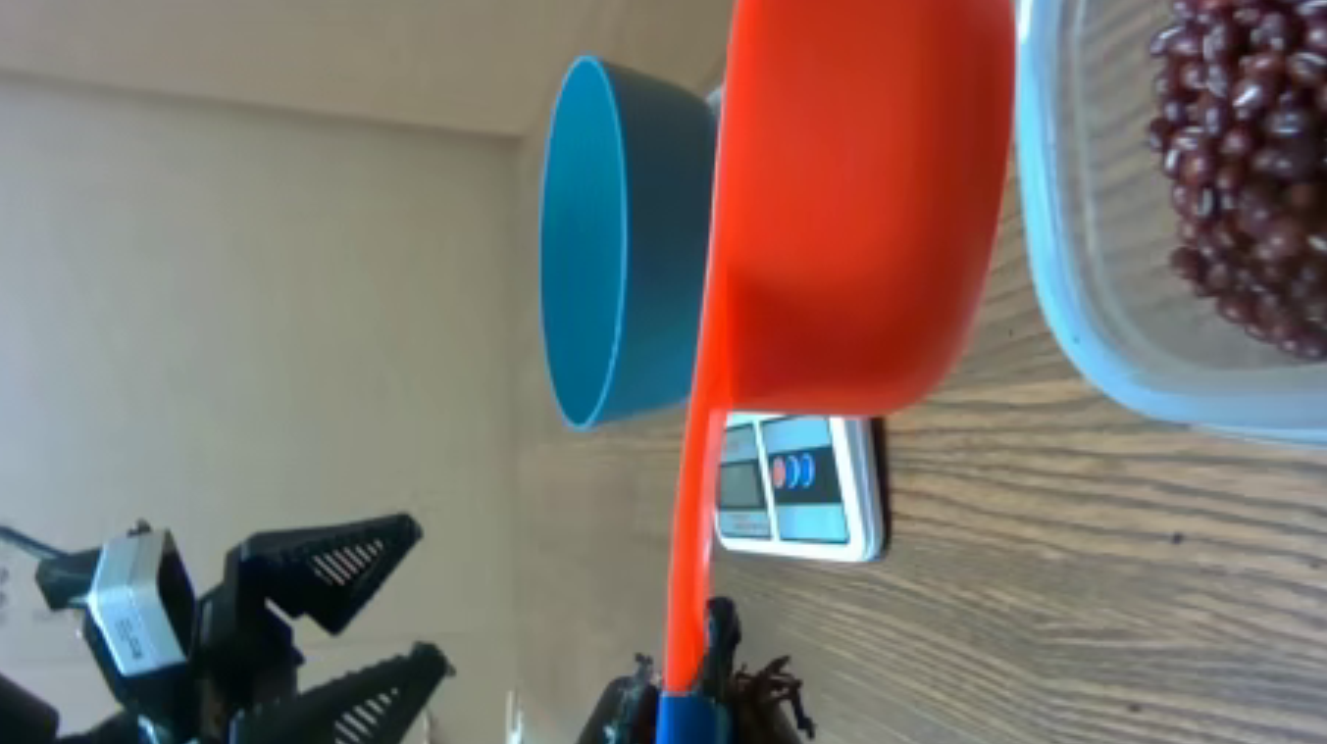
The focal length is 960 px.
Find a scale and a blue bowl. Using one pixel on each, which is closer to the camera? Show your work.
Scale: pixel (795, 501), depth: about 42.1 cm
Blue bowl: pixel (651, 122), depth: about 37.5 cm
Comparison: 37.5 < 42.1
Closer: blue bowl
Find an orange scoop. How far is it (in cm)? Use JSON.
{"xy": [866, 95], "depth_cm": 9.5}
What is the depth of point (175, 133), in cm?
104.1
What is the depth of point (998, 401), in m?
0.32
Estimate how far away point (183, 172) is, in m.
1.04
